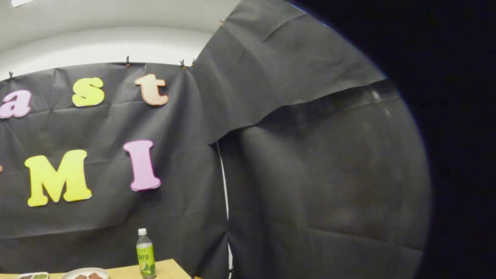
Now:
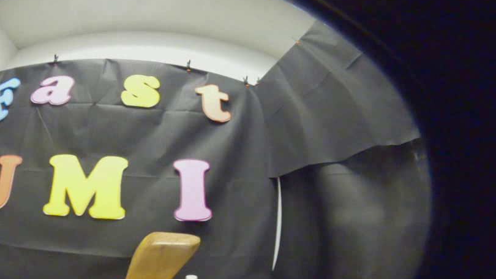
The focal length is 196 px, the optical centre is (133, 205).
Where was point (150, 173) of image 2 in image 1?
[106, 158]
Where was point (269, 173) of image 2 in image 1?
[207, 141]
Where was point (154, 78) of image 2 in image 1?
[97, 79]
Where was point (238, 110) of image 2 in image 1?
[175, 92]
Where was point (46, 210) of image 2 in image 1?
[30, 203]
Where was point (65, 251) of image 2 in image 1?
[52, 232]
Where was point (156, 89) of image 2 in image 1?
[100, 88]
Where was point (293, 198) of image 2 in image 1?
[230, 159]
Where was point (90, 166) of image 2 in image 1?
[57, 161]
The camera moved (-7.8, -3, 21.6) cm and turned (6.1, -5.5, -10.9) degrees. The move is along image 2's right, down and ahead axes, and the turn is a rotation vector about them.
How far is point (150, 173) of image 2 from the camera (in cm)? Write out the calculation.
Match in image 1: (106, 158)
Lens distortion: too large to triangulate
Estimated depth ≈ 82.9 cm
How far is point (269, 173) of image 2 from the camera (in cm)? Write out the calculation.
Match in image 1: (207, 141)
Lens distortion: too large to triangulate
Estimated depth ≈ 79.3 cm
